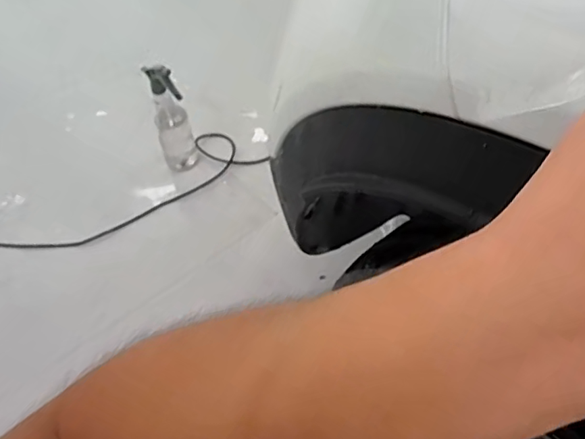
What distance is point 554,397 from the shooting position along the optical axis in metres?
0.141

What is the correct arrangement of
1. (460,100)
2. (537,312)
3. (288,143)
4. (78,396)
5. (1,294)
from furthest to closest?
1. (1,294)
2. (288,143)
3. (460,100)
4. (78,396)
5. (537,312)

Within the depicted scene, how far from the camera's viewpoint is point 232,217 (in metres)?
1.401

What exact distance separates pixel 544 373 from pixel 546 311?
0.018m

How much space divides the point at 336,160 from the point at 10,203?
3.777 feet

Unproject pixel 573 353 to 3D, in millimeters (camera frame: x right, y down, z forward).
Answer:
(73, 35, 133)

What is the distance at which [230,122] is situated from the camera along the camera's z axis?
175.5cm

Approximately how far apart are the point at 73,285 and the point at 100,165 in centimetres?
42.2

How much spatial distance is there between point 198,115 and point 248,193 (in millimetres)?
469

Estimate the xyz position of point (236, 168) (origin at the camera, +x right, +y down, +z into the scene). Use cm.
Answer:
(-13.5, -13.2, 139.7)

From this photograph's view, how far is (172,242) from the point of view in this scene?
54.41 inches

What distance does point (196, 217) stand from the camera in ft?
4.534

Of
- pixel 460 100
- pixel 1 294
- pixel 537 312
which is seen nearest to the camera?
pixel 537 312

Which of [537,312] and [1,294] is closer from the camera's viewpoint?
[537,312]

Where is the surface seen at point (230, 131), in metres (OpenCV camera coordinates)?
(-0.191, -0.290, 1.785)

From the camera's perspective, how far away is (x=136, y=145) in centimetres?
169.0

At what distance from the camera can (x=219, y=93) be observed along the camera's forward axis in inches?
68.56

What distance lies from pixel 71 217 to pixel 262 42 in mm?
780

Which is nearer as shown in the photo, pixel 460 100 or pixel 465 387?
pixel 465 387

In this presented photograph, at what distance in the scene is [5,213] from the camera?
139.4 cm

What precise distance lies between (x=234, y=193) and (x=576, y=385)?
127.7cm

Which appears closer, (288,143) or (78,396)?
(78,396)

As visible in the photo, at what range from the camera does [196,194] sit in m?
1.384
